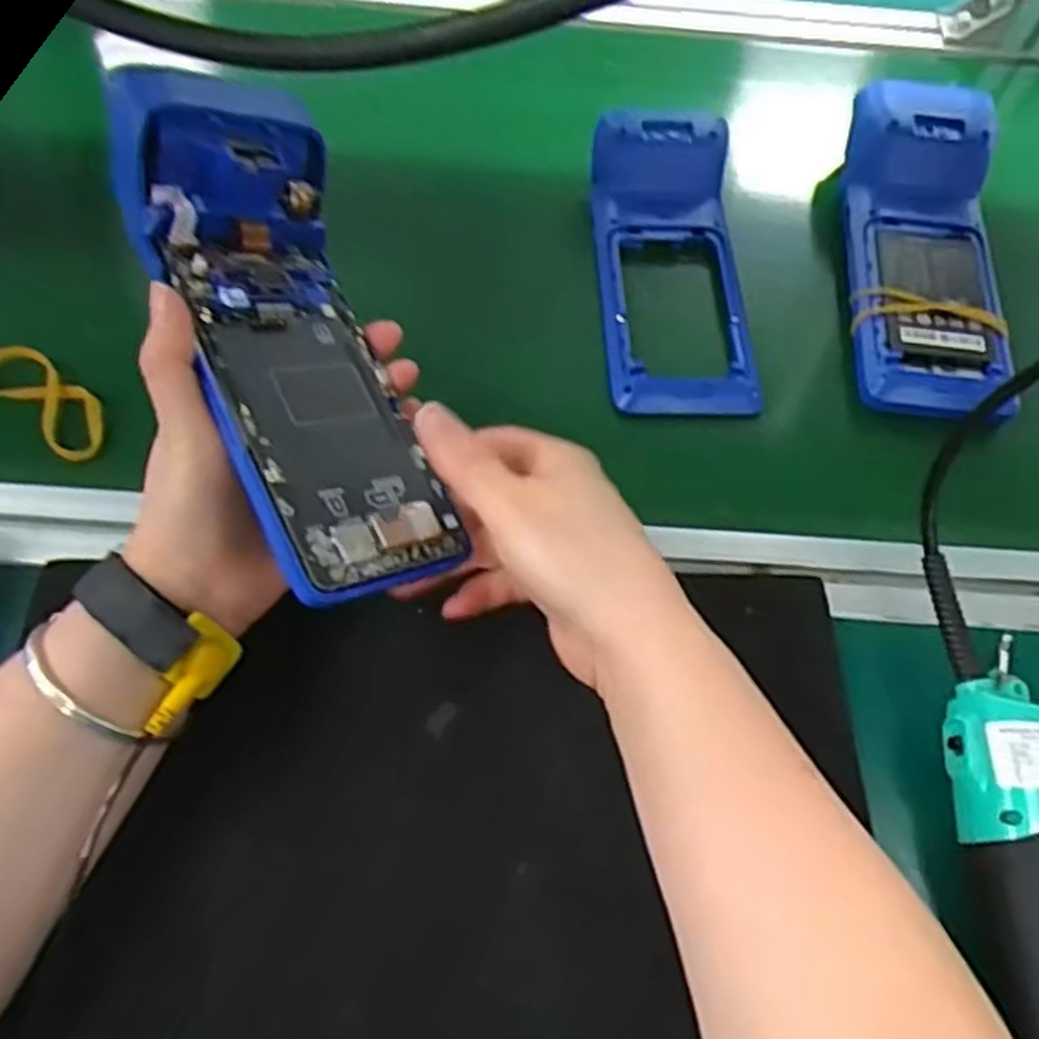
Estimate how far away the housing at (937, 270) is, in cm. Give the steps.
Opposite edges: (913, 81), (937, 418)
Real size ≈ 19.4 cm
Size in the image = √((937 - 913)² + (418 - 81)²) = 338 px
Focal length ≈ 860 px
Depth = focal length × real size / size in the image = 860 × 19.4 / 338 = 49.4 cm
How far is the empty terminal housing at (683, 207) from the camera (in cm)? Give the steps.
Opposite edges: (654, 111), (687, 417)
Real size ≈ 17.6 cm
Size in the image = √((687 - 654)² + (417 - 111)²) = 308 px
Depth = focal length × real size / size in the image = 860 × 17.6 / 308 = 49.1 cm
